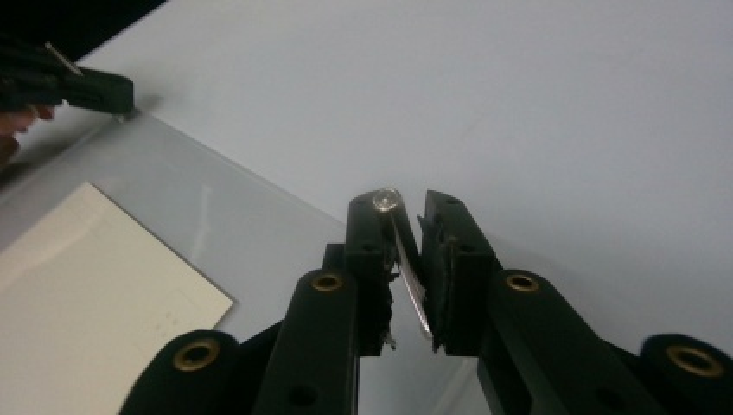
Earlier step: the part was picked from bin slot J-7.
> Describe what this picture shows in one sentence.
A black gripper holds a thin metal pin-like object above a pale surface, with a cream rectangular sheet on the left and another dark device with a hand at the upper left.
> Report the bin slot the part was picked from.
The part was picked from bin slot J-7.
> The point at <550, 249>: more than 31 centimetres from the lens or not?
nope
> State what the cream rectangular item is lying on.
The cream rectangular item is lying on a clear or greyish sheet.
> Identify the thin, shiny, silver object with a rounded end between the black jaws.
A metal pin or nail
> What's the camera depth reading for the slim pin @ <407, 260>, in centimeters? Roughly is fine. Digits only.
9
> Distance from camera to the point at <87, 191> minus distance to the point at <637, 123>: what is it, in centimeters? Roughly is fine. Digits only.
11
